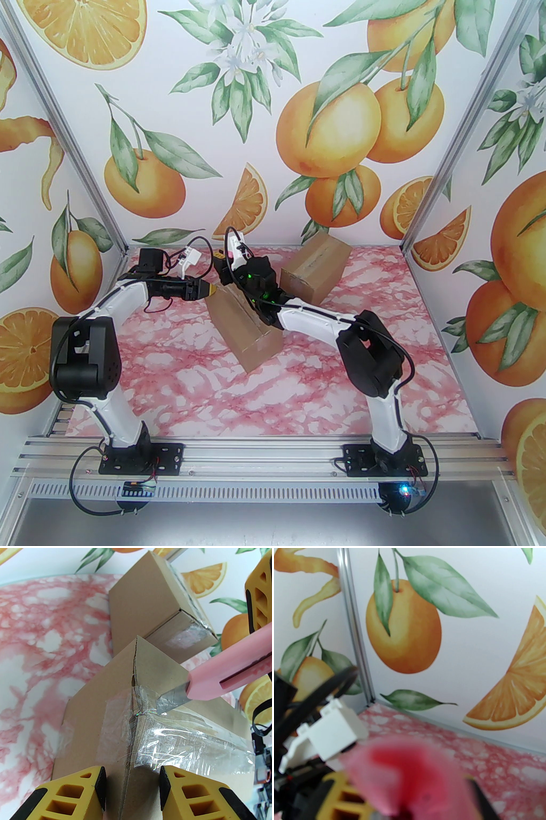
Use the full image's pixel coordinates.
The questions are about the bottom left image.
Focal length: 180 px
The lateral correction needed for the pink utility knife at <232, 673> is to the right.
